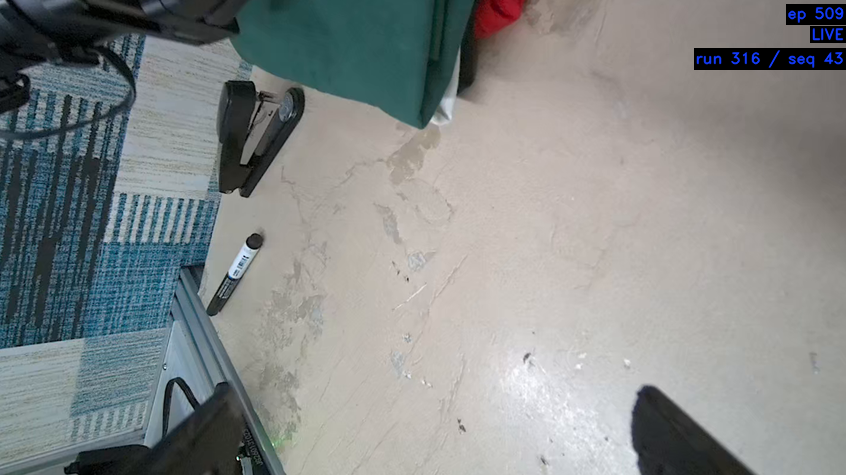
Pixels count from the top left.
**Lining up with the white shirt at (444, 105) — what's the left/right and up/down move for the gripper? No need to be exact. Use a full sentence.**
The planar move that aligns the end effector with the white shirt at (444, 105) is 1 centimetre to the right and 2 centimetres up.

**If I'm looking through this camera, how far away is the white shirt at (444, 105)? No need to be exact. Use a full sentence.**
The distance from the camera to the white shirt at (444, 105) is 25 centimetres.

